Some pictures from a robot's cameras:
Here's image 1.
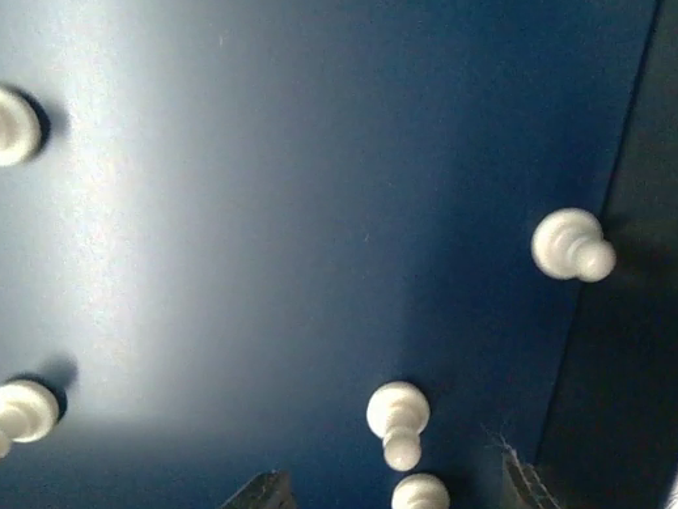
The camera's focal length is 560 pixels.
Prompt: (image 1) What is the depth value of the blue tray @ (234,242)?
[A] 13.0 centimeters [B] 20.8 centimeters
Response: A

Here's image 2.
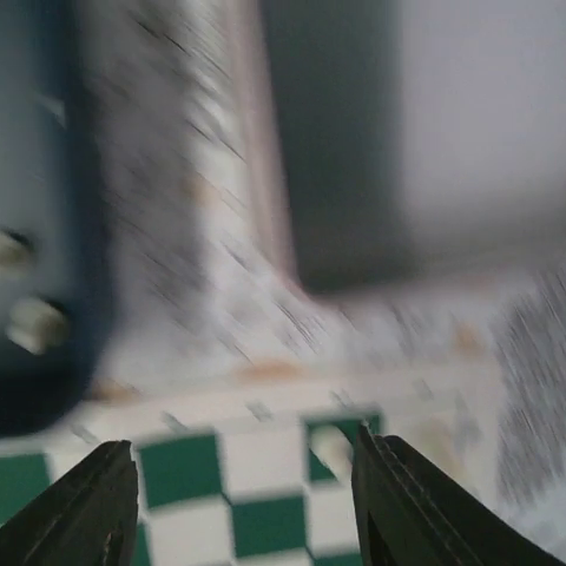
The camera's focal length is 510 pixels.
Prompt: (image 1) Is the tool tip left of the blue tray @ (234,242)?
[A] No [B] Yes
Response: A

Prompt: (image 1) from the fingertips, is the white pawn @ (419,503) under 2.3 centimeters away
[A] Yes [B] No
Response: B

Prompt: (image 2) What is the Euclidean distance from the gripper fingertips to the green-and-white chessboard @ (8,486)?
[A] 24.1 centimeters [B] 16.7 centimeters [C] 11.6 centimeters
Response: B

